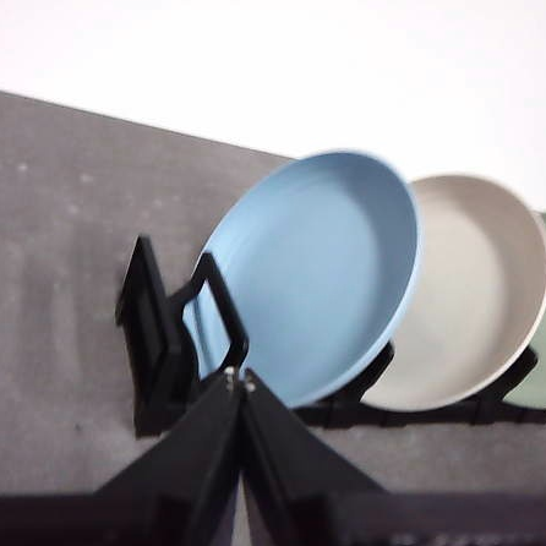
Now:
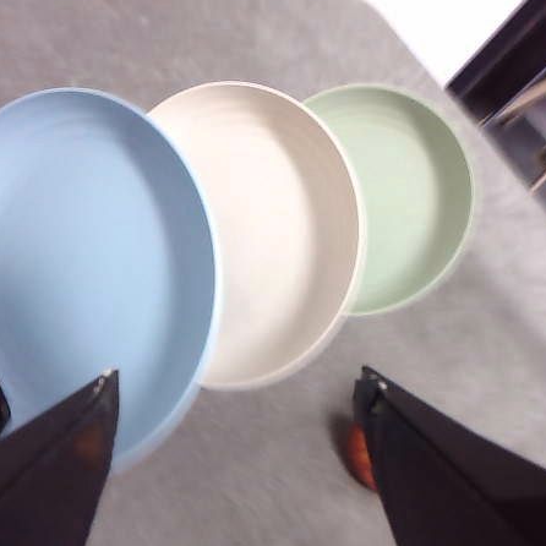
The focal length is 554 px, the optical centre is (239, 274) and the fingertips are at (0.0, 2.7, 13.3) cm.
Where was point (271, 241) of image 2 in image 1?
[467, 298]
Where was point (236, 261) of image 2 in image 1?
[434, 313]
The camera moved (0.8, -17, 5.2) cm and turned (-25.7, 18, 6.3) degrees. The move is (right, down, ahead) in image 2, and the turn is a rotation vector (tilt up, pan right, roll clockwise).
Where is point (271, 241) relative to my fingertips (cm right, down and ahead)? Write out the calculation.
Same point in image 1: (467, 298)
Lens distortion: small
Corrected for the turn = (467, 298) rotated by (25.7, -18, -6.3) degrees = (278, 26)
Disparity in y = 26 - 241 = -215 px
Pixels from centre = 26 - 274 = -248 px
Depth = (focal length * move down - pixels from centre * move ahead) / disparity = (554 * (-17) - (-248) * 5.2) / (-215) = (-9418 - (-1289.6)) / (-215) = -8128.4 / (-215) = 37.8 cm
Right of the camera = (x - centre x) * depth / focal length = (271 - 239) * 37.8 / 554 = 2.2 cm
Down from the camera = (y - centre y) * depth / focal length = (241 - 274) * 37.8 / 554 = -2.3 cm
From the fingertips = (right, down, depth) - fingertips = (2.2, -2.3, 37.8) - (0.0, 2.7, 13.3) = (2.2, -5.0, 24.5) cm
Would the fingertips close on that exact spot? no
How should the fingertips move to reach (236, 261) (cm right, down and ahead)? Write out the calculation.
Same point in image 1: (434, 313)
Lens distortion: small
Corrected for the turn = (434, 313) rotated by (25.7, -18, -6.3) degrees = (247, 45)
Disparity in y = 45 - 261 = -216 px
Pixels from centre = 45 - 274 = -229 px
Depth = (focal length * move down - pixels from centre * move ahead) / disparity = (554 * (-17) - (-229) * 5.2) / (-216) = (-9418 - (-1190.8)) / (-216) = -8227.2 / (-216) = 38.1 cm
Right of the camera = (x - centre x) * depth / focal length = (236 - 239) * 38.1 / 554 = -0.2 cm
Down from the camera = (y - centre y) * depth / focal length = (261 - 274) * 38.1 / 554 = -0.9 cm
From the fingertips = (right, down, depth) - fingertips = (-0.2, -0.9, 38.1) - (0.0, 2.7, 13.3) = (-0.2, -3.6, 24.8) cm
Would the fingertips close on that exact spot? no
